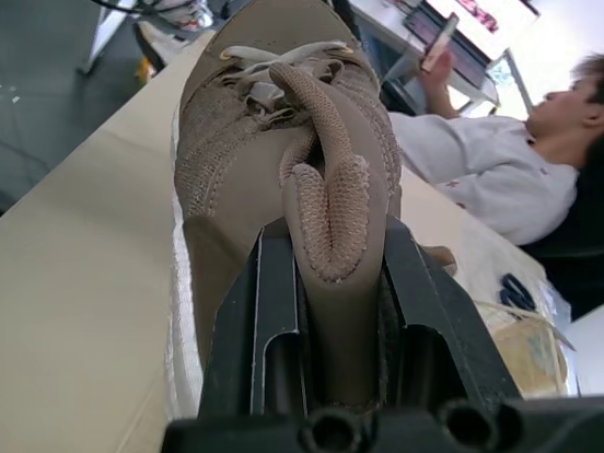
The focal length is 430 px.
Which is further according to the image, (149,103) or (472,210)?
(472,210)

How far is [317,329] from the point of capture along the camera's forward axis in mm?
69

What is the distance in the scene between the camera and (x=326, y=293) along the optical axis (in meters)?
0.07

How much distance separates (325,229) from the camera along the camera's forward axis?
0.235 ft

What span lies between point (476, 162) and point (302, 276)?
93.7 cm

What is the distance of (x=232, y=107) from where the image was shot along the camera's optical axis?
138 millimetres

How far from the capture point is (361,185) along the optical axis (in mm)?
74

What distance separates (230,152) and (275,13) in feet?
0.36

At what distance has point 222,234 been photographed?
0.340 feet

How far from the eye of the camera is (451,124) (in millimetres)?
1073

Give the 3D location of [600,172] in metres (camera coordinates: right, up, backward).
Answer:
(0.630, 0.115, -0.901)

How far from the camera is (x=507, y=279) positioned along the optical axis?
763mm

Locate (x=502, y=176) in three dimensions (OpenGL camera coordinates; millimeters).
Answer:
(411, 103, -875)

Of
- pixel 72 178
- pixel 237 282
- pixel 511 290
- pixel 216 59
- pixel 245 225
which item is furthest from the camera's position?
pixel 511 290

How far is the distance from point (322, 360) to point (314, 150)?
0.05 metres

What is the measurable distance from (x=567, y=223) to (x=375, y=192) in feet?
3.20

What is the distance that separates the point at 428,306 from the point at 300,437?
1.05 inches

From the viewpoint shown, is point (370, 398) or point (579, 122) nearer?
point (370, 398)

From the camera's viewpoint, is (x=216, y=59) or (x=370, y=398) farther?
(x=216, y=59)

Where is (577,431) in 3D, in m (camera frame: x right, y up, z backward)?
(0.030, -0.022, -0.047)

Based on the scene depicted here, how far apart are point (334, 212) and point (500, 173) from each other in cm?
91.0

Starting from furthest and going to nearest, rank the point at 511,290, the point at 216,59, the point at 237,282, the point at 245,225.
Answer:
the point at 511,290
the point at 216,59
the point at 245,225
the point at 237,282

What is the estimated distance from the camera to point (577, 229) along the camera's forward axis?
0.87 meters
